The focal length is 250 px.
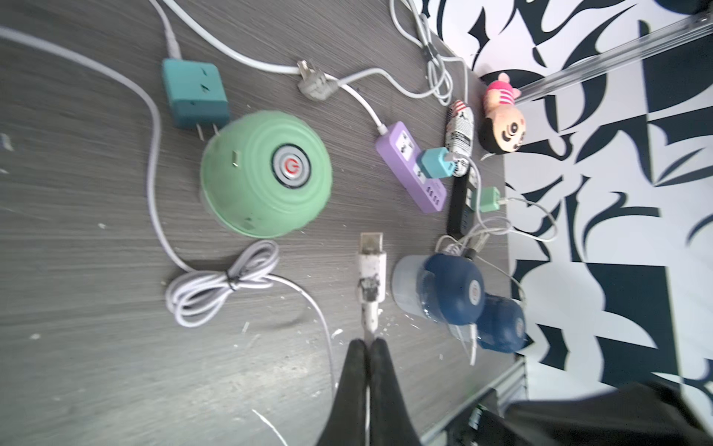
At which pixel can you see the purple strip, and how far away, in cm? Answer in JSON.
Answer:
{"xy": [411, 172], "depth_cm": 39.0}

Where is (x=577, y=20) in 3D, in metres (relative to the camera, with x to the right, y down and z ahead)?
(0.480, -0.406, 0.557)

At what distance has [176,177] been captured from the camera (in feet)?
0.71

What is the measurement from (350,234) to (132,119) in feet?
0.78

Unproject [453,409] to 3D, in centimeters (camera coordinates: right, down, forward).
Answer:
(16.8, 33.9, 46.4)

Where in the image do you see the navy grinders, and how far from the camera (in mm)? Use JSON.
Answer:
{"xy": [451, 295], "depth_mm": 308}

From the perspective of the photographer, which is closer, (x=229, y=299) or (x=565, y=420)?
(x=565, y=420)

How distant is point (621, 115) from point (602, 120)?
0.03 metres

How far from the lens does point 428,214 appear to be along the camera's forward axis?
462 mm

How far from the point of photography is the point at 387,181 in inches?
15.60

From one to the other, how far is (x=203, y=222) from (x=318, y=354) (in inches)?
7.33

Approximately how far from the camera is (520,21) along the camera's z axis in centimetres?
55.8

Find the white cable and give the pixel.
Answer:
[370,321]

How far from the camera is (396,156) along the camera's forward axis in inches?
14.77

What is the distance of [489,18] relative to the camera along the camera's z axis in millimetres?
549

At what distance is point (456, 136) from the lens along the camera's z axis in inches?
19.67

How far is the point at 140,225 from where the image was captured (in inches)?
7.84

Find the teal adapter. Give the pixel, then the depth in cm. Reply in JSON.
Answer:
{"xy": [194, 94], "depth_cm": 20.7}

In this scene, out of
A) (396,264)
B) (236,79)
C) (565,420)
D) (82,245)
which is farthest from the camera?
(396,264)

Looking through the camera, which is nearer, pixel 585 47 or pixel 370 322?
pixel 370 322

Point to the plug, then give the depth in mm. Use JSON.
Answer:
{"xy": [371, 267], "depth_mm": 86}

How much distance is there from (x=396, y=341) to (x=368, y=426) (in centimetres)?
34.5
